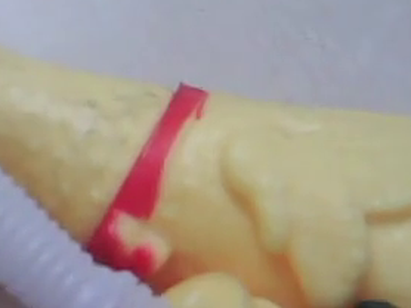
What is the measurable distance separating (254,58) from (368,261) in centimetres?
10.8

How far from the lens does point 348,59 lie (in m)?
0.228

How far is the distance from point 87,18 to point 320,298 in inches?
4.88

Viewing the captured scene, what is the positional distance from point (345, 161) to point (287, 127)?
0.040 ft

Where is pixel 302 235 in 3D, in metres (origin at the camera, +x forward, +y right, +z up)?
(0.123, 0.016, -0.014)

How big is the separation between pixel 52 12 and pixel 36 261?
0.403ft

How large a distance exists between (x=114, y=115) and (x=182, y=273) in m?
0.032

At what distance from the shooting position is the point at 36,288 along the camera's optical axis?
0.105m

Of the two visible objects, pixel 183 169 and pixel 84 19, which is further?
pixel 84 19

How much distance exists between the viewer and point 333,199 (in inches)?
4.94

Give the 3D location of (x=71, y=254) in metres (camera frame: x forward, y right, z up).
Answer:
(0.107, -0.020, -0.015)

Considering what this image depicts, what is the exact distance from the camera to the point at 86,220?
0.132 meters

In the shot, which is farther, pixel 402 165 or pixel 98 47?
pixel 98 47

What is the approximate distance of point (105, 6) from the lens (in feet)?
0.708

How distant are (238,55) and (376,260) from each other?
108 mm

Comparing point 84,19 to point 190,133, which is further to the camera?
point 84,19

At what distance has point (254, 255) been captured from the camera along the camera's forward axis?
124 millimetres

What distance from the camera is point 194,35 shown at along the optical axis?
0.718 ft

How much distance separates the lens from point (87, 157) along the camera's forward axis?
0.132 metres

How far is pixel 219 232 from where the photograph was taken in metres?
0.126

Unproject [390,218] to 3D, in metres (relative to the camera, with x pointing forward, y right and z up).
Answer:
(0.127, 0.032, -0.011)
